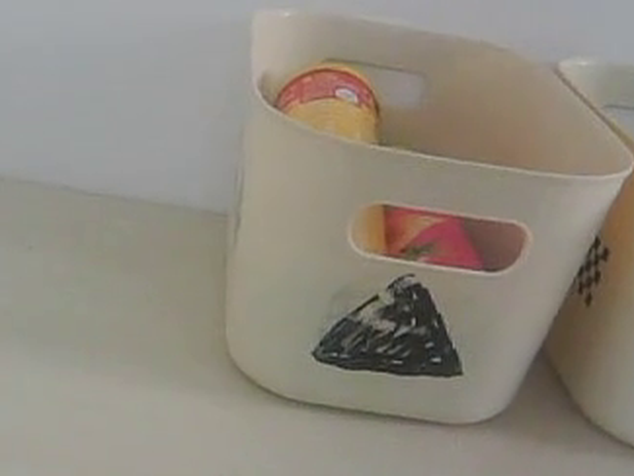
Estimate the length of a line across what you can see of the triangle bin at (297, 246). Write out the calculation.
Physical size ≈ 16.5 cm
Edge pixels: (237, 197), (588, 249)
Apparent size = √((588 − 237)² + (249 − 197)²) = 355 px
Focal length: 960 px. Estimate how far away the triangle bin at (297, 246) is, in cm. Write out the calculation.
Depth = focal length × physical size / apparent size = 960 × 16.5 / 355 = 44.6 cm
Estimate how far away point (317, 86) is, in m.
0.590
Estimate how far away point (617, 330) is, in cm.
48.4
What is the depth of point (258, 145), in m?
0.439
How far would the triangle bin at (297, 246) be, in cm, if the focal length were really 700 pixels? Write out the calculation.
Depth = focal length × physical size / apparent size = 700 × 16.5 / 355 = 32.5 cm
